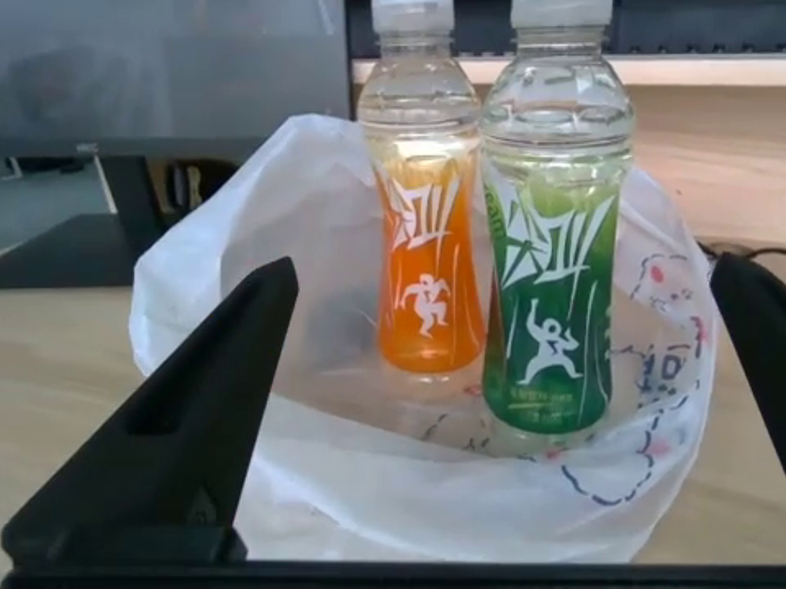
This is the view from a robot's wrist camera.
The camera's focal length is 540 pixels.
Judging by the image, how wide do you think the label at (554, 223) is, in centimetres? 5.7 centimeters
